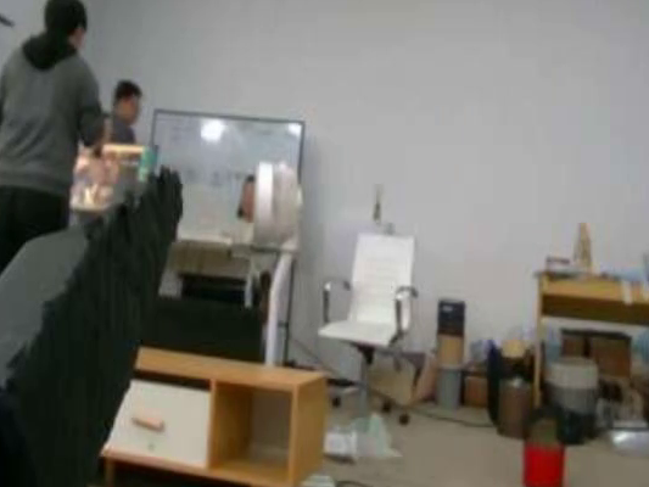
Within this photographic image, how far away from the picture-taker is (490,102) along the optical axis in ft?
15.98

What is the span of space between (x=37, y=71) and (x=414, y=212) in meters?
2.95

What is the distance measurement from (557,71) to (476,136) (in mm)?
770

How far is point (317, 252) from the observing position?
17.339 feet

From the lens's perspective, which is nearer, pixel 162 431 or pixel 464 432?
pixel 162 431

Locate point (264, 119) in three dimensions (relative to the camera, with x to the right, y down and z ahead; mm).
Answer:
(-515, -846, 5385)

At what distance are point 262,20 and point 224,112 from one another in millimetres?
722

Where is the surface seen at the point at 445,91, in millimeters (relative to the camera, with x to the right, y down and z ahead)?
(1040, -981, 4982)

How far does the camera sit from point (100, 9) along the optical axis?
5.85 metres

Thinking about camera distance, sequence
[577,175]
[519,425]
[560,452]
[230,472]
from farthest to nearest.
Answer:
[577,175] > [519,425] > [560,452] > [230,472]

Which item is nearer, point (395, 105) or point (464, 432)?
point (464, 432)

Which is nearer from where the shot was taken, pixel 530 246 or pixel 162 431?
pixel 162 431

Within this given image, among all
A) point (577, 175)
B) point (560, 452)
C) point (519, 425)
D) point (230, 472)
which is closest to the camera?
point (230, 472)

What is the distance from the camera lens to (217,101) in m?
5.55

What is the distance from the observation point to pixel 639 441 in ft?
10.99

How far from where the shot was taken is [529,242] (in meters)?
4.72

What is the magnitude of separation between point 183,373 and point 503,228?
3382 millimetres

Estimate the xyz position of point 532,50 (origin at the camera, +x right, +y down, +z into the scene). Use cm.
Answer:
(174.5, -121.6, 478.6)

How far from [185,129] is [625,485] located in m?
4.22

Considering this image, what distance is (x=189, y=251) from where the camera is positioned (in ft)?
11.57

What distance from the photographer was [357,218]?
519.1 centimetres

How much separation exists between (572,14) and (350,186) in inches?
85.25

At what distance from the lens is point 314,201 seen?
526.8 centimetres
